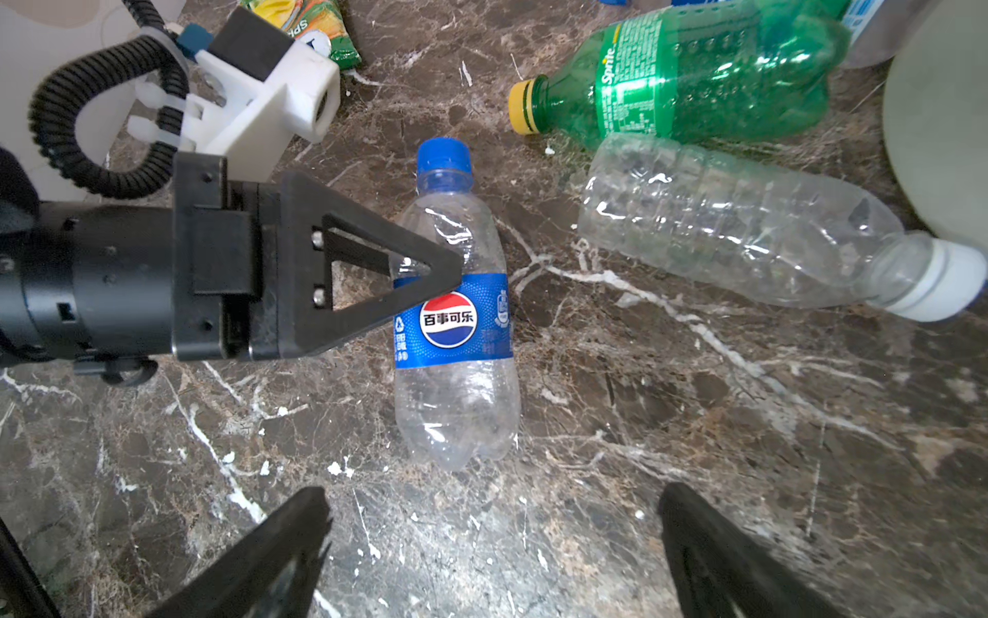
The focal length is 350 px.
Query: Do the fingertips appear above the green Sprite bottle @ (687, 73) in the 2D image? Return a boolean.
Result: False
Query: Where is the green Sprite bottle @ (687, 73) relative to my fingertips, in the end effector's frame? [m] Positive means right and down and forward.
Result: [0.092, -0.105, 0.125]
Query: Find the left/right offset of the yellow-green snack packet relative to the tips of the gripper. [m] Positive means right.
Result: -0.163
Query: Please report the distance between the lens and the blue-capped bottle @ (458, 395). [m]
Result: 0.166
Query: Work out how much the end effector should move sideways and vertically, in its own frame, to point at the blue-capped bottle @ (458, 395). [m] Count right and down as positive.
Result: [-0.015, 0.023]
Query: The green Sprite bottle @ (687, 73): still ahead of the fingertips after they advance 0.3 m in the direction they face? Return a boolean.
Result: False
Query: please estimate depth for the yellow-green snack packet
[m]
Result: 0.315
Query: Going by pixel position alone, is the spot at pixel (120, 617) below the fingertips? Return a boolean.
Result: True
